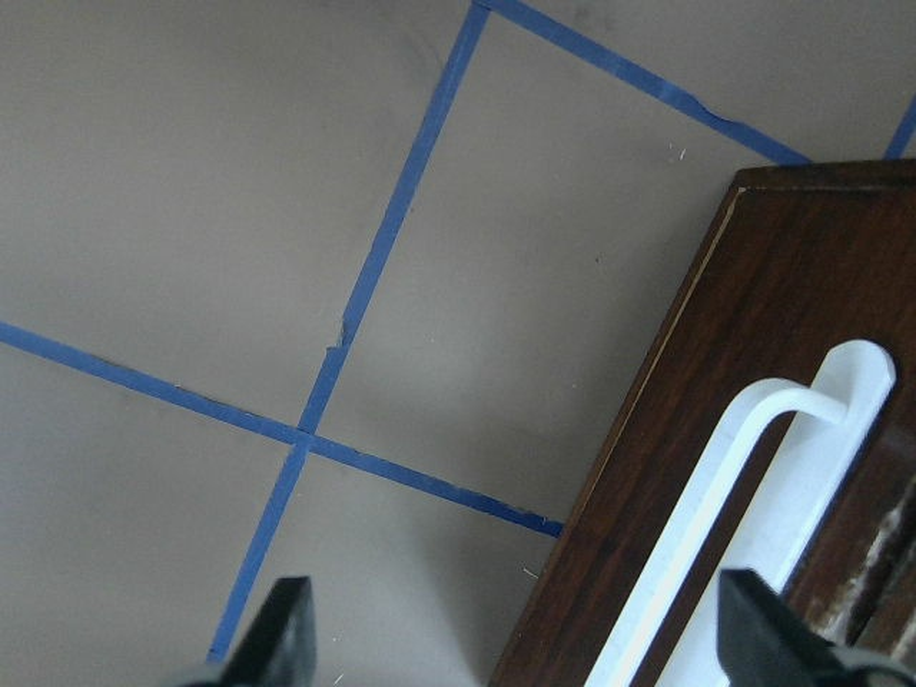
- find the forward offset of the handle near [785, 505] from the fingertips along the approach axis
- Roughly 5.6 centimeters ahead of the tips.
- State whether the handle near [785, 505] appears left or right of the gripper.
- For the handle near [785, 505], it's right.
